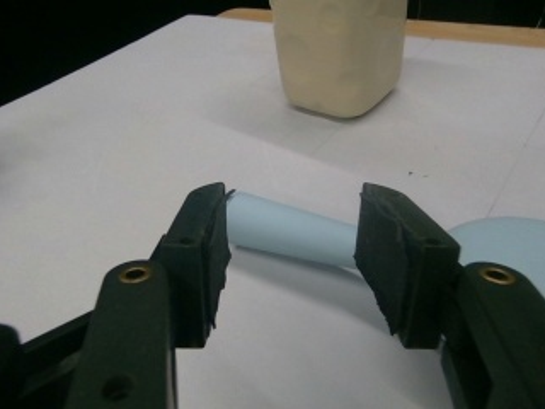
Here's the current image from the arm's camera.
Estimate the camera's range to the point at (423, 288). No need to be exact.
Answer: Roughly 3 inches.
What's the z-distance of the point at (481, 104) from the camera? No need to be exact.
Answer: Roughly 11 inches.
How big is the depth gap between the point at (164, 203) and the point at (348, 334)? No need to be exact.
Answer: Roughly 3 inches.
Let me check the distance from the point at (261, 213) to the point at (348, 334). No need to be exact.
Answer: Roughly 3 inches.
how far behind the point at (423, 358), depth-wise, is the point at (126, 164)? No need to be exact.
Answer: Roughly 6 inches.
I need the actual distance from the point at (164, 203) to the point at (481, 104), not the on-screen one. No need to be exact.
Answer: Roughly 10 inches.
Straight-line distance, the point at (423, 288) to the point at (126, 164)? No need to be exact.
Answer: Roughly 11 inches.
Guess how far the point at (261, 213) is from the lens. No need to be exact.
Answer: Roughly 7 inches.
